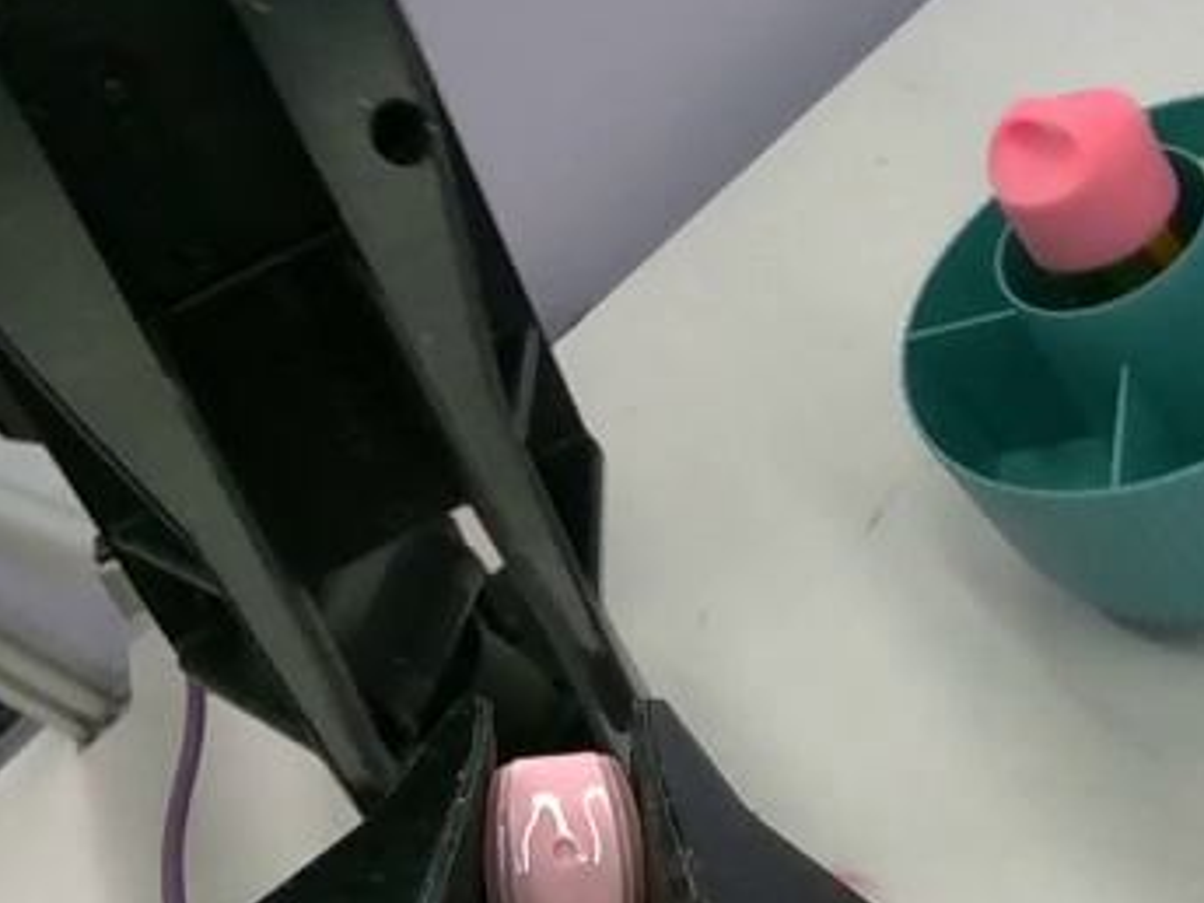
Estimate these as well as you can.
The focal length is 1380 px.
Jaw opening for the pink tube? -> About 1.6 inches, judging by the image.
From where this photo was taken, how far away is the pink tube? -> 13.9 inches from the camera.
